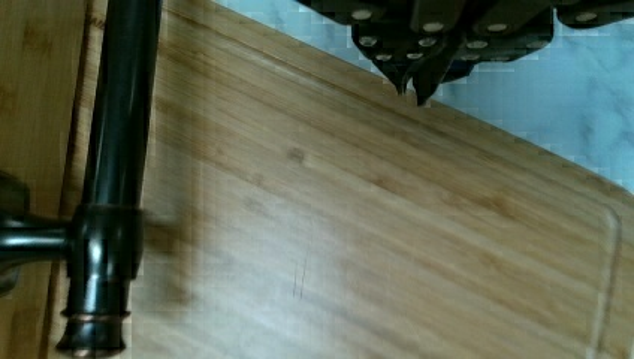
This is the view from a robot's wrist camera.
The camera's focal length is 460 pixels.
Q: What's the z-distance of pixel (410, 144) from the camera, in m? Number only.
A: 0.266
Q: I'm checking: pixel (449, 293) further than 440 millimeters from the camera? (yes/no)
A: No.
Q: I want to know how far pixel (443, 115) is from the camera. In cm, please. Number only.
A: 27.1
